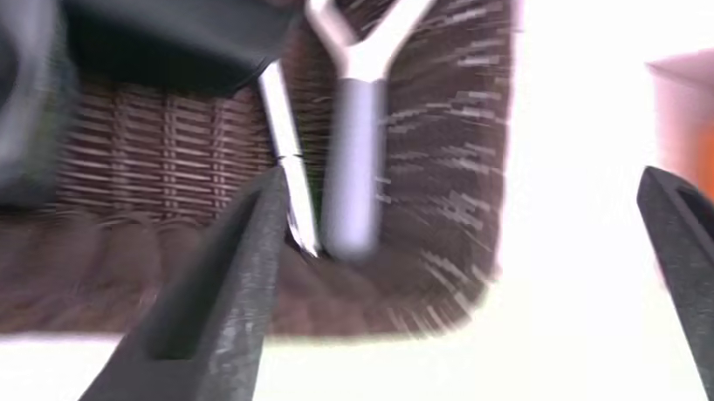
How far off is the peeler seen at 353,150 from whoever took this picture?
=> 298mm.
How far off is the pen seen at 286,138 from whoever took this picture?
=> 306mm.
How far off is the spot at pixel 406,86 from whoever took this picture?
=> 297mm.
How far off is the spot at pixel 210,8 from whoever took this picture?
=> 233mm.
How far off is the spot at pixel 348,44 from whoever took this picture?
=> 313mm.
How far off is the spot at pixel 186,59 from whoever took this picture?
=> 243mm.
